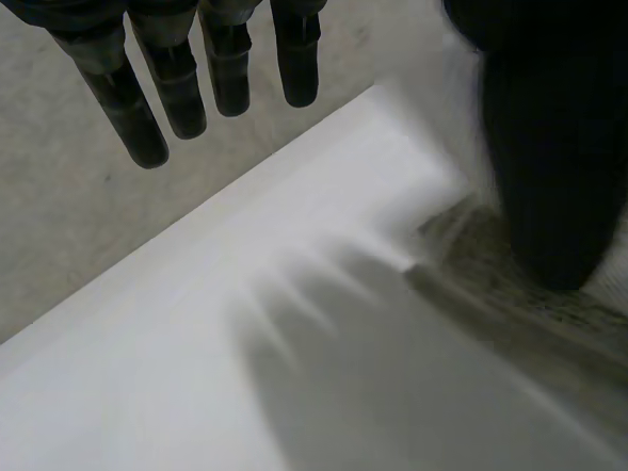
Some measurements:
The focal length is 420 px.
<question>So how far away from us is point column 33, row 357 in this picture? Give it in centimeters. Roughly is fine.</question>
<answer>41</answer>
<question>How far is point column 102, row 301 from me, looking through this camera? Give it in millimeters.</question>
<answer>443</answer>
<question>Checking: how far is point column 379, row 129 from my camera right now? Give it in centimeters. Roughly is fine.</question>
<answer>43</answer>
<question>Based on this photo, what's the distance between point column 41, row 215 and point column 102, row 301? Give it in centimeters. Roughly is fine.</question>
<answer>18</answer>
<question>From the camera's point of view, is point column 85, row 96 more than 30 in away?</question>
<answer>No.</answer>
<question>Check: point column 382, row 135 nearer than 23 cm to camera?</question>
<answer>No.</answer>
